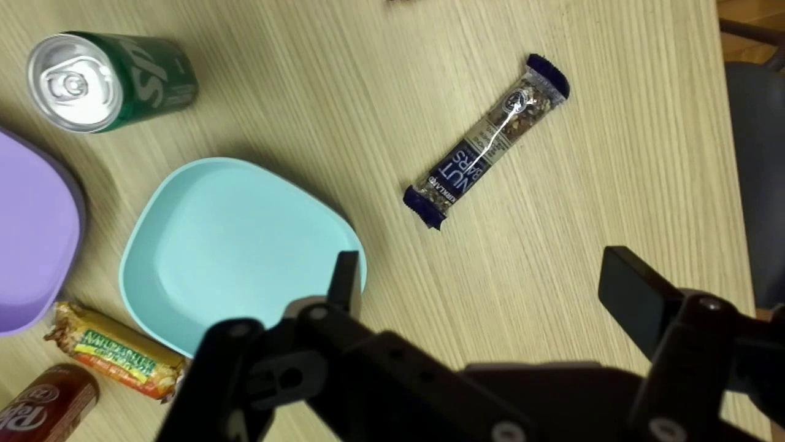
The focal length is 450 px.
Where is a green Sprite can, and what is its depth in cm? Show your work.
Location: (148, 83)
Opposite edges: (27, 82), (197, 82)
Span in the image = 197 − 27 = 170 px
Real span ≈ 10.8 cm
Distance from the camera = focal length × real span ÷ span in the image = 450 × 10.8 ÷ 170 = 28.6 cm
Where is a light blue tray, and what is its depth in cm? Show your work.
Location: (227, 239)
Opposite edges: (119, 284), (333, 211)
Span in the image = √((333 − 119)² + (284 − 211)²) = 226 px
Real span ≈ 18.7 cm
Distance from the camera = focal length × real span ÷ span in the image = 450 × 18.7 ÷ 226 = 37.2 cm
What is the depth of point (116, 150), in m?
0.368
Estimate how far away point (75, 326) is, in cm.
39.3
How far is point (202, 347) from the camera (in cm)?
9.9
